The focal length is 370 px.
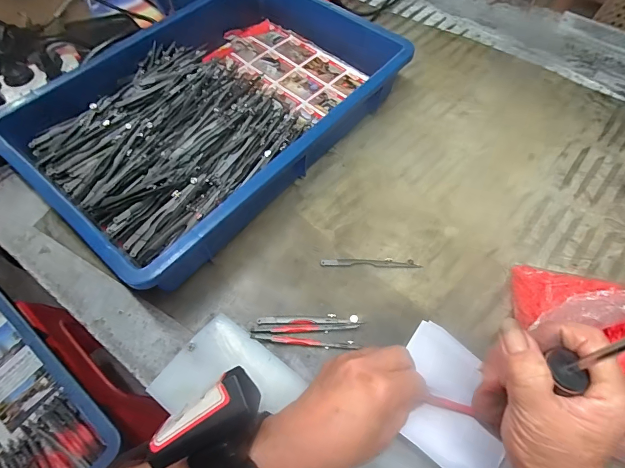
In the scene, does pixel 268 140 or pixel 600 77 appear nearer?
pixel 268 140

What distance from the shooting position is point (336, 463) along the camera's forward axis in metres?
0.24

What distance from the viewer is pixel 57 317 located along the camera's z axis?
633mm

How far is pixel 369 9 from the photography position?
0.61 meters

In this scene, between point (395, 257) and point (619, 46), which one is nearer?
point (395, 257)

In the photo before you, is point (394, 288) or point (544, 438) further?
point (394, 288)

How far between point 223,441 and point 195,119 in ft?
1.12

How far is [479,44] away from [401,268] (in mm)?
419

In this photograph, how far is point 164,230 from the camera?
0.38 meters

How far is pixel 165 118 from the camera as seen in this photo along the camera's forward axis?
1.423ft

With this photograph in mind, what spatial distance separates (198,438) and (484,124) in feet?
1.62

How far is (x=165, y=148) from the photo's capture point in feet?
1.35

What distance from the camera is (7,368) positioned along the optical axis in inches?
20.16

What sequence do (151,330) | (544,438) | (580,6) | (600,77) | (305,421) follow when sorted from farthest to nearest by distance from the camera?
(580,6), (600,77), (151,330), (305,421), (544,438)

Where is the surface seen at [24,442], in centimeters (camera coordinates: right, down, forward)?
(-34.4, 24.9, 45.4)

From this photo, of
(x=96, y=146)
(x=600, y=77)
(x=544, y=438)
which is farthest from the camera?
(x=600, y=77)

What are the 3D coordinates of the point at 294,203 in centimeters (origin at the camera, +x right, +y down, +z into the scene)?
(-2.1, -3.7, 44.4)

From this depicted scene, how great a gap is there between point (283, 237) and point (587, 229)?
35.4 centimetres

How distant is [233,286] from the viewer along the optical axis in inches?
15.49

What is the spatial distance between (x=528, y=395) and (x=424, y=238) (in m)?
0.24

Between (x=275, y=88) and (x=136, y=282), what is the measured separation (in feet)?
1.11

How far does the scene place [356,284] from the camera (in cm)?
40.0

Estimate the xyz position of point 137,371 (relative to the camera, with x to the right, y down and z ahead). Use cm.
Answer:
(-16.4, 12.9, 35.3)
